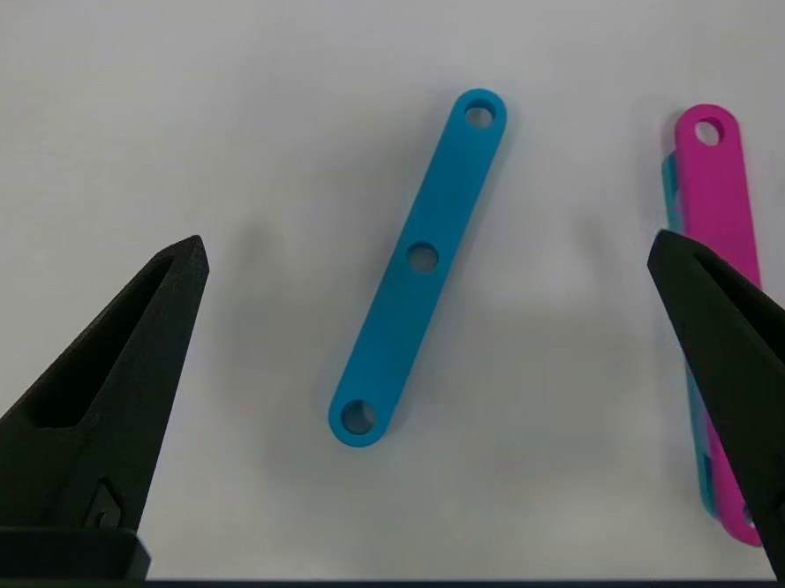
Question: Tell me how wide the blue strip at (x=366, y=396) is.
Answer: 1.8 cm

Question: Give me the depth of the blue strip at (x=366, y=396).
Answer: 16.6 cm

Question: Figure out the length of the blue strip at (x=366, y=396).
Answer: 11.8 cm

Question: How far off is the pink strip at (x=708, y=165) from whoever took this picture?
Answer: 17.8 cm

